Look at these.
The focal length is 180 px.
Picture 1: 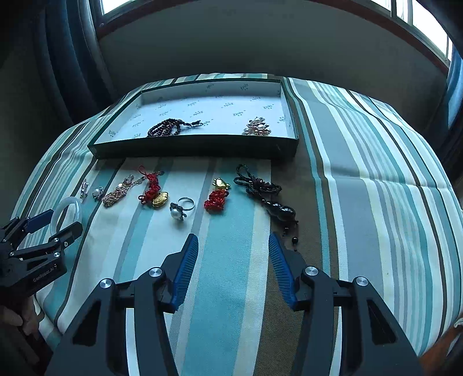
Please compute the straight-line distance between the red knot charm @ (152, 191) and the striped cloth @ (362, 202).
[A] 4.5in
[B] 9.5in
[B] 9.5in
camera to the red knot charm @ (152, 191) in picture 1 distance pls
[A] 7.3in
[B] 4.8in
[A] 7.3in
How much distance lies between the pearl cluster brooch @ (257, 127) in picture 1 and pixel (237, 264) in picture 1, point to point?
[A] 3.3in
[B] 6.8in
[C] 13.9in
[B] 6.8in
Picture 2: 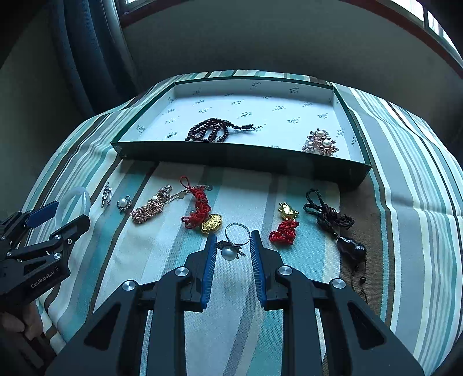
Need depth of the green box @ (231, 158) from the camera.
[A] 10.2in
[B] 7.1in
[B] 7.1in
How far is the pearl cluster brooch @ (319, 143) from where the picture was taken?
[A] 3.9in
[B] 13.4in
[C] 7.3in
[C] 7.3in
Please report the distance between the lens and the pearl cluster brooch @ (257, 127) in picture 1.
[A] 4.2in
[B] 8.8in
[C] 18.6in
[B] 8.8in
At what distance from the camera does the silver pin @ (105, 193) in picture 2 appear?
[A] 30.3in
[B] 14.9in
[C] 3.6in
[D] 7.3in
[D] 7.3in
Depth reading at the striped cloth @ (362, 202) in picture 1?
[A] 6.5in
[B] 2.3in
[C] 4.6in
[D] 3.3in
[A] 6.5in
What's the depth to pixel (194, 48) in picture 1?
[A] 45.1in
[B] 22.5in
[B] 22.5in
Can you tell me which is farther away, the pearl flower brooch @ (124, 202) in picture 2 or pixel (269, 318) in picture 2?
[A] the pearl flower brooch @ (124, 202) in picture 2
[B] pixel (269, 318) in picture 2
[A] the pearl flower brooch @ (124, 202) in picture 2
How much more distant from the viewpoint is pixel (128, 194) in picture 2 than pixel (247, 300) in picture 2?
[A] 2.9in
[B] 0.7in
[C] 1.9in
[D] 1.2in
[A] 2.9in
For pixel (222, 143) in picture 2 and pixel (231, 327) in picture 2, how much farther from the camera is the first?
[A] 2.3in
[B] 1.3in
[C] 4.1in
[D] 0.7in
[A] 2.3in
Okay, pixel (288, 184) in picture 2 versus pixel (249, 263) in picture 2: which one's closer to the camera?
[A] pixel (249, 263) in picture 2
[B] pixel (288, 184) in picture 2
[A] pixel (249, 263) in picture 2
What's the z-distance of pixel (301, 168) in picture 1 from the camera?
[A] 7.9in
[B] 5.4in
[A] 7.9in
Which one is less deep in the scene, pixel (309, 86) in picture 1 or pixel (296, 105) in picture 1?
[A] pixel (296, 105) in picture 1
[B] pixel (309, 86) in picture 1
[A] pixel (296, 105) in picture 1
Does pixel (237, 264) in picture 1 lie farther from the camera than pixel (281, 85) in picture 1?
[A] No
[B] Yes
[A] No
